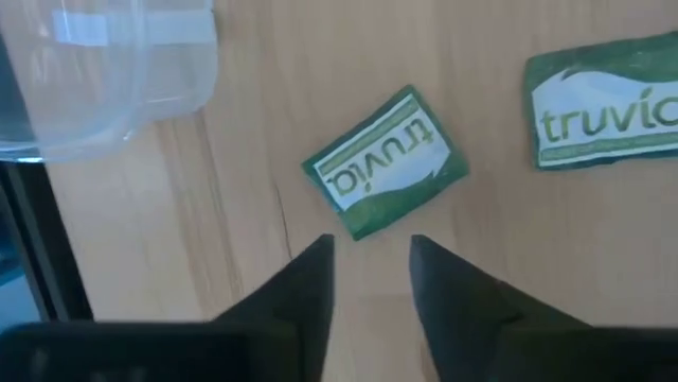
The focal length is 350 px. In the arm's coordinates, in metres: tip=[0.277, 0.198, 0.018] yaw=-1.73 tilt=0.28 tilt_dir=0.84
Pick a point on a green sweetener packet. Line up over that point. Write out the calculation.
Green sweetener packet: at (394, 160)
Where the gripper would land: (379, 229)
Gap right in the image ≈ 0.005 m
Gap up in the image ≈ 0.026 m
Image right, in the arm's axes = (cos(yaw), sin(yaw)) = (cos(-1.73), sin(-1.73)) = (-0.159, -0.987)
Image up, in the arm's axes = (-sin(yaw), cos(yaw)) = (0.987, -0.159)
Move = gap right × image right + gap up × image up = 0.005 × (-0.159, -0.987) + 0.026 × (0.987, -0.159) = (0.025, -0.009) m
Goal = tip + move = (0.277, 0.198) + (0.025, -0.009) = (0.302, 0.189) m
Distance to move = √(0.025² + (-0.009)²) = 0.027 m
Already lined up (within 0.02 m)? 0.027 ≥ 0.02, so no
